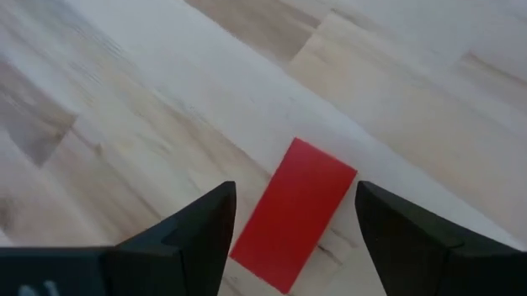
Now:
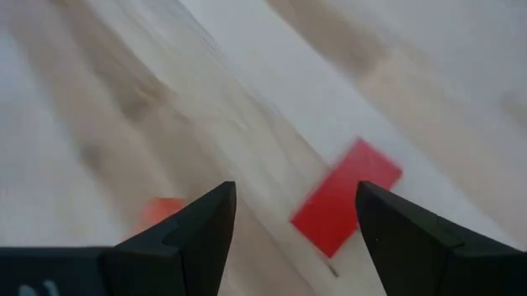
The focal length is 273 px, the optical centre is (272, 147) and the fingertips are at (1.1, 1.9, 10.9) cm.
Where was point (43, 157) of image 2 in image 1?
out of view
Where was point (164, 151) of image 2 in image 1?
[82, 191]
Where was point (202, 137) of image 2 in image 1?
[122, 167]
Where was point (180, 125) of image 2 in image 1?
[95, 157]
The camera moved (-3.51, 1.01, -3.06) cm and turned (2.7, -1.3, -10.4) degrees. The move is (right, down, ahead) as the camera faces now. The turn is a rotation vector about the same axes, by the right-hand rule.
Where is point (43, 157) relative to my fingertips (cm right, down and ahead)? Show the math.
In image 1: out of view, so can't triangulate
Estimated depth ≈ 20.7 cm
Right of the camera ≈ -17.6 cm
Down from the camera ≈ 0.8 cm
Offset = (right, down, depth) − fingertips = (-17.6, 0.8, 20.7) − (1.1, 1.9, 10.9) = (-18.7, -1.1, 9.8) cm
Would closing now pinch that exact spot? no
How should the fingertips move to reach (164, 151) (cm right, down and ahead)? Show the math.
In image 1: (82, 191)
Lens distortion: small
Corrected for the turn = (82, 191) rotated by (-2.7, 1.3, 10.4) degrees = (84, 169)
Shift in x = 84 − 164 = -80 px
Pixels from centre = 84 − 272 = -188 px
Depth = (focal length × move right − pixels from centre × move ahead) ÷ shift = (273 × (-3.51) − (-188) × (-3.06)) ÷ (-80) = (-958.23 − 575.28) ÷ (-80) = -1533.51 ÷ (-80) = 19.2 cm
Right of the camera = (x − centre x) × depth ÷ focal length = (164 − 272) × 19.2 ÷ 273 = -7.6 cm
Down from the camera = (y − centre y) × depth ÷ focal length = (151 − 147) × 19.2 ÷ 273 = 0.3 cm
Offset = (right, down, depth) − fingertips = (-7.6, 0.3, 19.2) − (1.1, 1.9, 10.9) = (-8.7, -1.6, 8.3) cm
Would closing now pinch that exact spot? no
